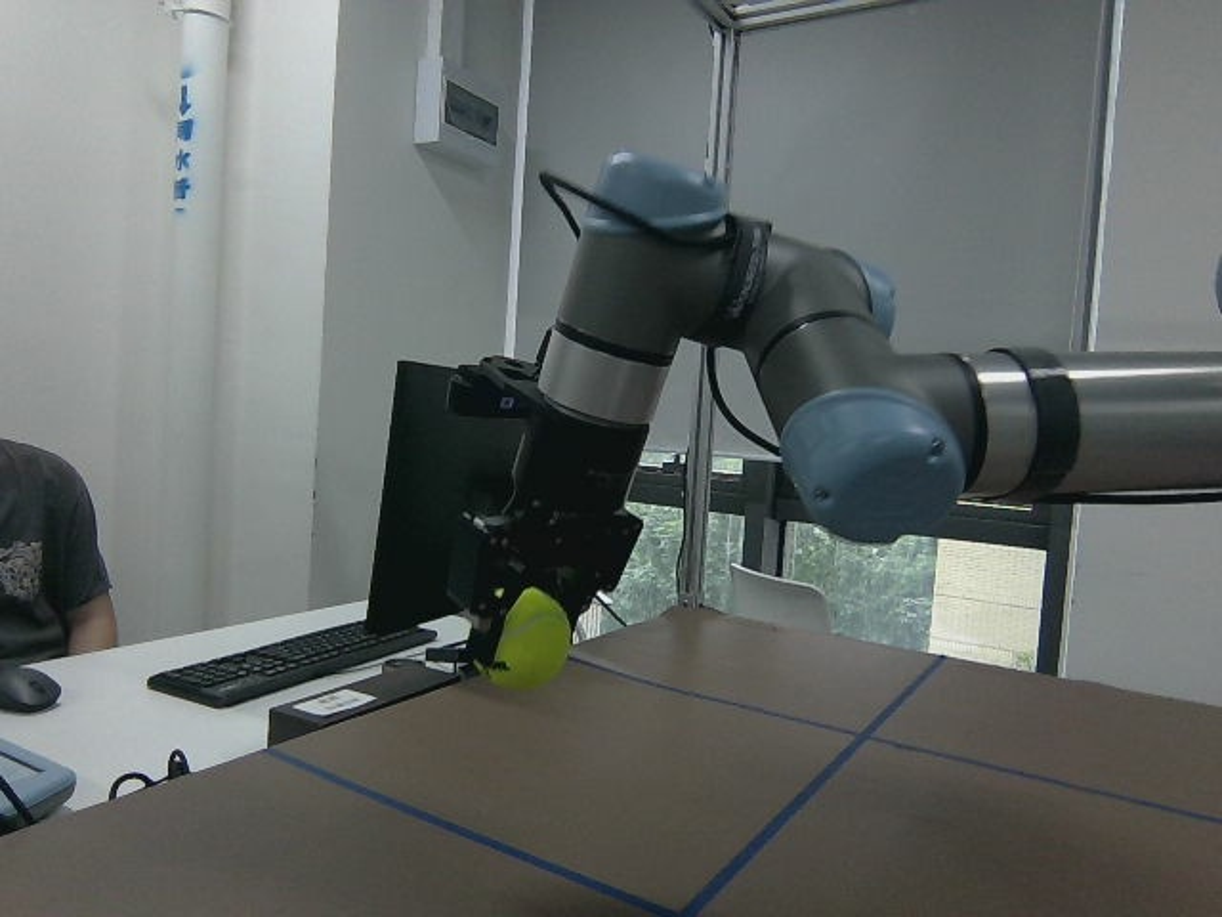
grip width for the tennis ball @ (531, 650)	1.6 inches.
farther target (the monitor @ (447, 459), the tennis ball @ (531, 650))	The monitor.
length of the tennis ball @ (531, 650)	2.4 inches.
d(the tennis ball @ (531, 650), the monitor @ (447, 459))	23.5 inches.
